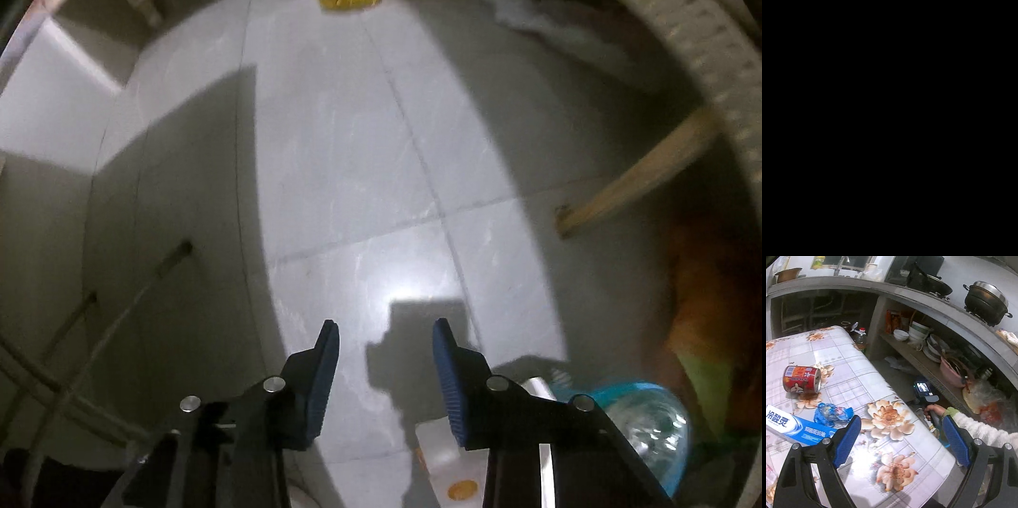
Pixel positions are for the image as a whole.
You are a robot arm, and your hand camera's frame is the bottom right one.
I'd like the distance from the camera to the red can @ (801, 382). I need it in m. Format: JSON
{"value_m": 0.203}
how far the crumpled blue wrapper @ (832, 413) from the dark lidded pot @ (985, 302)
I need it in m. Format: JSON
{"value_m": 0.811}
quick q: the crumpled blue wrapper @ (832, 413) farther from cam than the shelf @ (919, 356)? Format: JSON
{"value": false}
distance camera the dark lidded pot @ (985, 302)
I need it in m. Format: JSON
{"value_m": 0.380}
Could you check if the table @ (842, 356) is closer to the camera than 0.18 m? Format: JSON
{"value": false}
